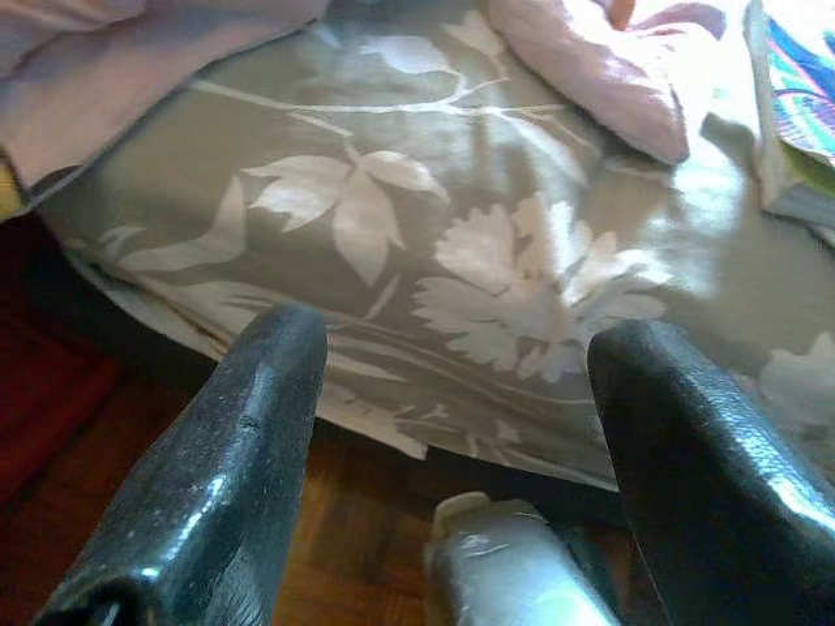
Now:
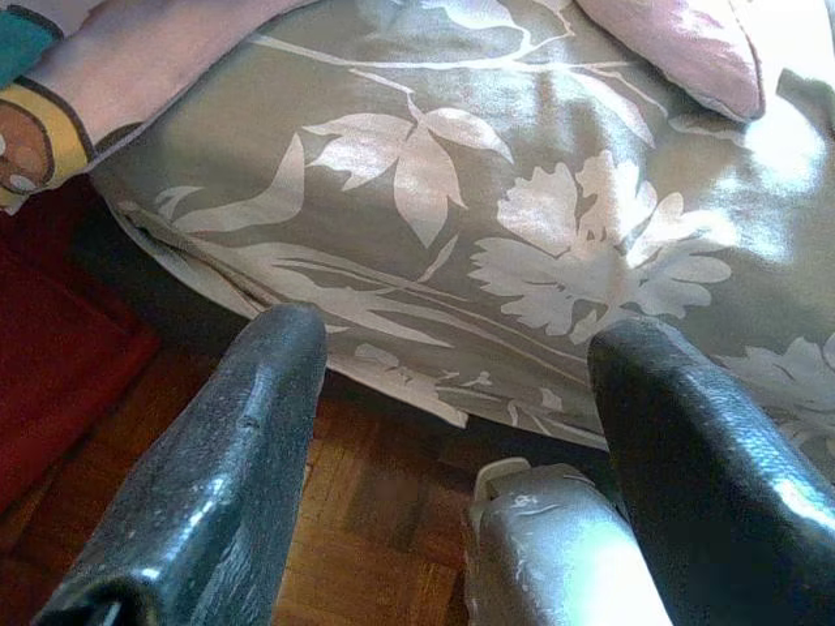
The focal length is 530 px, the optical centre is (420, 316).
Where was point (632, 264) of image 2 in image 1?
[569, 302]
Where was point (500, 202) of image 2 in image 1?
[438, 243]
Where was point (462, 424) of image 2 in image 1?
[422, 456]
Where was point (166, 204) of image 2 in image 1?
[112, 243]
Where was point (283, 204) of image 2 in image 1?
[226, 244]
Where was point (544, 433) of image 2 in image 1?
[505, 464]
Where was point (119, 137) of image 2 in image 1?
[57, 179]
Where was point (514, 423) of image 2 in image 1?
[474, 454]
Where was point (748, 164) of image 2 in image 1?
[677, 205]
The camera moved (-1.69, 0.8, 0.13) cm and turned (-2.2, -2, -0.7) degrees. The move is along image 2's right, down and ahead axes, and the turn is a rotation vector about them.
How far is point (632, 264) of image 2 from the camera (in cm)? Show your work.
In image 1: (569, 302)
Lens distortion: small
With the camera's turn undone = (569, 302) rotated by (2.2, 2, 0.7) degrees = (590, 283)
Disparity in x = 590 - 632 = -42 px
Pixels from centre = 590 - 420 = 170 px
Depth = (focal length * move right - pixels from centre * move ahead) / disparity = (530 * (-1.69) - 170 * 0.13) / (-42) = (-895.7 - 22.1) / (-42) = -917.8 / (-42) = 21.9 cm
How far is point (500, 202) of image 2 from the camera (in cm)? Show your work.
In image 1: (438, 243)
Lens distortion: small
With the camera's turn undone = (438, 243) rotated by (2.2, 2, 0.7) degrees = (458, 222)
Disparity in x = 458 - 500 = -42 px
Pixels from centre = 458 - 420 = 38 px
Depth = (focal length * move right - pixels from centre * move ahead) / disparity = (530 * (-1.69) - 38 * 0.13) / (-42) = (-895.7 - 4.94) / (-42) = -900.64 / (-42) = 21.4 cm
